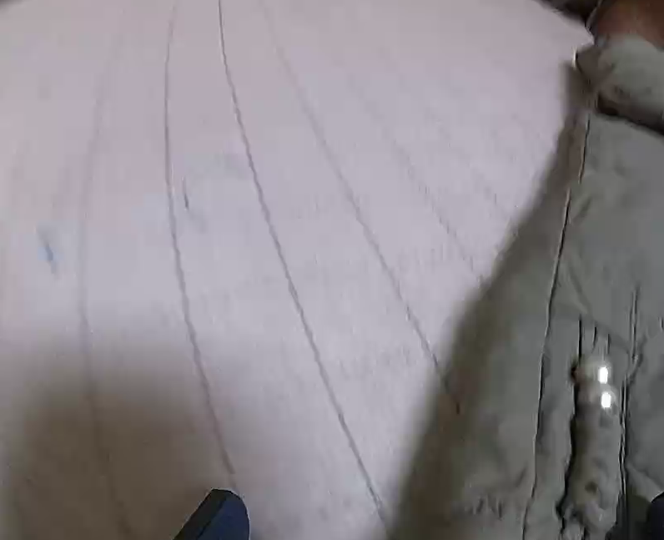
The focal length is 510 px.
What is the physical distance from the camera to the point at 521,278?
0.154 m

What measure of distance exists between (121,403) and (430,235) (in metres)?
0.123

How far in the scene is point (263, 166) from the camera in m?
0.206

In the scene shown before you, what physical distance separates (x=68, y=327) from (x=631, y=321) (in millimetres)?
175

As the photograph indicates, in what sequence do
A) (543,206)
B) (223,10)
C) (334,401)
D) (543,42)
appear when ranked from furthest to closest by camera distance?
(543,42) → (223,10) → (543,206) → (334,401)

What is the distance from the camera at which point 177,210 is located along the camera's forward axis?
181mm

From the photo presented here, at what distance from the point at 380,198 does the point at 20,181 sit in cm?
15.1

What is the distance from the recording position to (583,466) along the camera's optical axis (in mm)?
104

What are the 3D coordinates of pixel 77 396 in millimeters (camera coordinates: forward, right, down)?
(130, -73, 32)

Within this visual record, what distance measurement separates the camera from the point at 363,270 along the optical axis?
0.566 feet

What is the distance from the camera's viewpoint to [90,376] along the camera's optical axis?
13.4 centimetres

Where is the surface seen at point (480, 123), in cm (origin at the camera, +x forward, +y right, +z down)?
(27.4, 8.0, -8.4)

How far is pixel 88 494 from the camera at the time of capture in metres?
0.112

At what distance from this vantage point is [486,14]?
0.472 metres

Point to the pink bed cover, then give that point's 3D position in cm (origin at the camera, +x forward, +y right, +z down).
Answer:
[184,194], at (18.8, -5.6, -2.9)

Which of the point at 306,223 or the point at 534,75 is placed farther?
the point at 534,75

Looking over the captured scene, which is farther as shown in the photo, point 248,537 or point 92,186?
point 92,186

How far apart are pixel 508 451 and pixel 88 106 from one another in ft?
0.776
